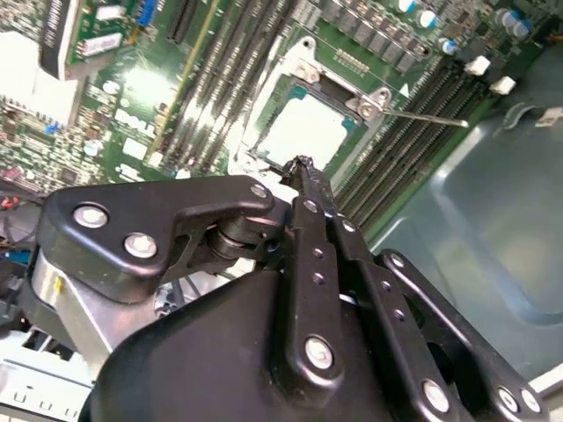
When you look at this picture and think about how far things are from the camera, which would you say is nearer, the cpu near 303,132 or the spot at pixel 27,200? The cpu near 303,132.
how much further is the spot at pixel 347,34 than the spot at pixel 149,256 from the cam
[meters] About 0.127m.
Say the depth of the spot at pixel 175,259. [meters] About 0.099m.
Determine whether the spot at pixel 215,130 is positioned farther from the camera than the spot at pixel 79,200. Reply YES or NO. YES.
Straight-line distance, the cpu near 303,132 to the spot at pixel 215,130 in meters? About 0.058m.
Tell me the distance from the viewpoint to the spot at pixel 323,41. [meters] About 0.203m.
